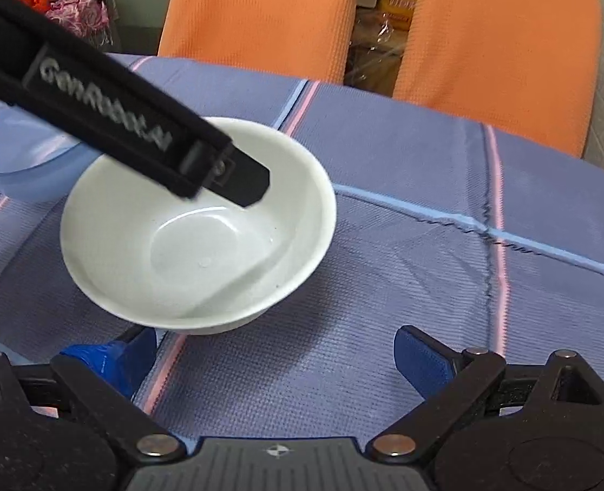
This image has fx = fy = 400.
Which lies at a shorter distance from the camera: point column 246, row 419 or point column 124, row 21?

Point column 246, row 419.

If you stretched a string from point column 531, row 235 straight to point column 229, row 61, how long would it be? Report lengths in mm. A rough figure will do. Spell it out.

Six hundred sixty-nine millimetres.

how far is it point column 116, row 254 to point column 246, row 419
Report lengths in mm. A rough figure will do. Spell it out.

Ninety-two millimetres.

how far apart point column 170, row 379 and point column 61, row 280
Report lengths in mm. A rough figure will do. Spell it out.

Eighty-one millimetres.

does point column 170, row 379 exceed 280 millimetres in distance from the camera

No.

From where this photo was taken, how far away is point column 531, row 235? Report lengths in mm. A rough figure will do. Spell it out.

Two hundred twenty-six millimetres.

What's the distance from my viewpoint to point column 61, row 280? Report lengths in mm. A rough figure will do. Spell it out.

One hundred eighty-one millimetres.

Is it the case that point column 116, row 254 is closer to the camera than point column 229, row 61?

Yes.

